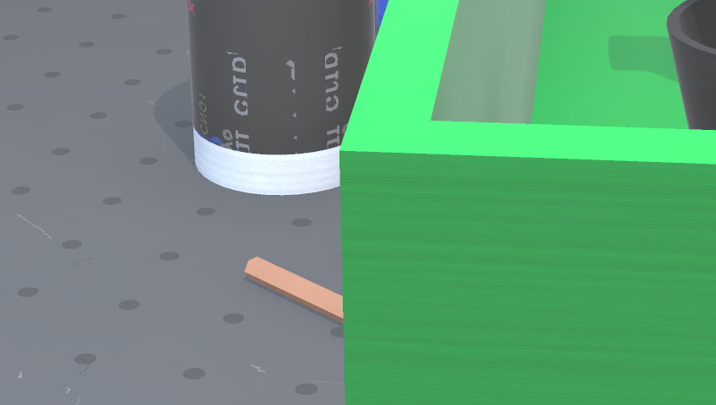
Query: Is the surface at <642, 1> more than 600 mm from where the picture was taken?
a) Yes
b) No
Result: a
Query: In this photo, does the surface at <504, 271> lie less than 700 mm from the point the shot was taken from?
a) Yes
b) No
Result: a
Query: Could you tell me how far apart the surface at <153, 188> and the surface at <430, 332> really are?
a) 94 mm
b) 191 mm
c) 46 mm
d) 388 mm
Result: d
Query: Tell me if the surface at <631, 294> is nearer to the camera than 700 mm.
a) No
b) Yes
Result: b
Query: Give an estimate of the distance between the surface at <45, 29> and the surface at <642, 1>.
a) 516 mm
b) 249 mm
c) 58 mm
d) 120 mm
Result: b
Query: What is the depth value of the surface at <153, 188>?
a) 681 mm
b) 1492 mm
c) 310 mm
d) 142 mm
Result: a
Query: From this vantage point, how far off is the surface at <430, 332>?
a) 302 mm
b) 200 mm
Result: a
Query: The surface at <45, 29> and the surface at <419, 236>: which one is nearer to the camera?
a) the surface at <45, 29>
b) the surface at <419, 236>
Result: b
